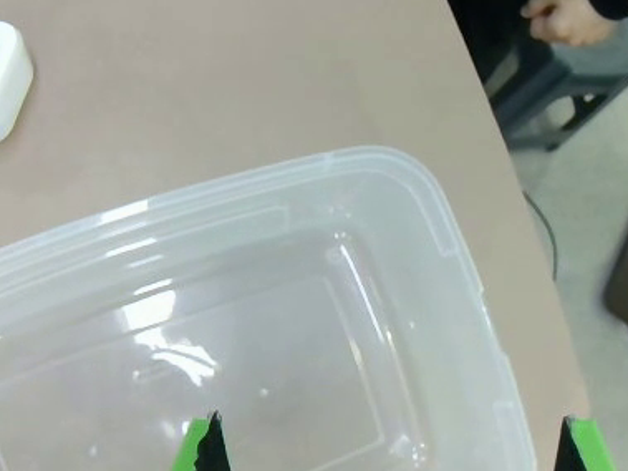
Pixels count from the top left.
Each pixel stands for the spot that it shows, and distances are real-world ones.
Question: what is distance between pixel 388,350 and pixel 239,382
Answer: 3.7 inches.

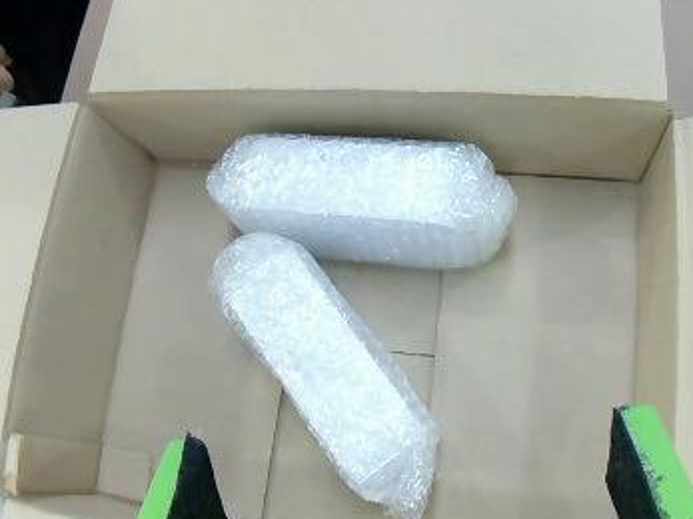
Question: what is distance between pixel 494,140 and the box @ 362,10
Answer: 4.3 inches.

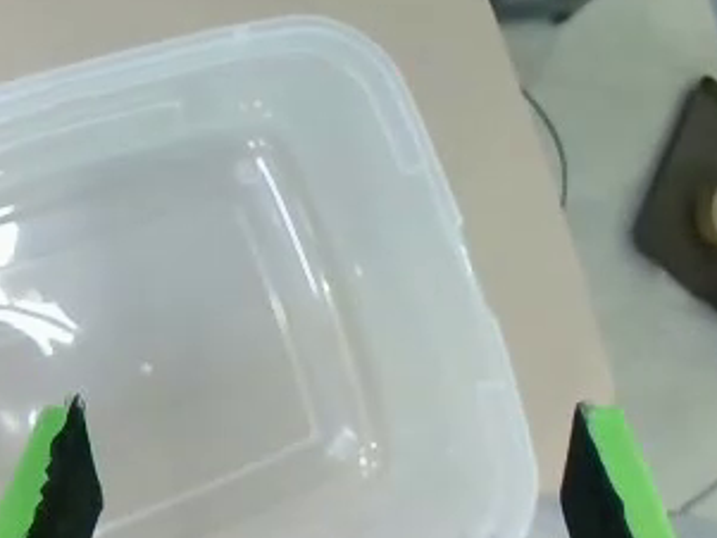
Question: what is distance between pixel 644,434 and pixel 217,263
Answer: 51.3 inches.

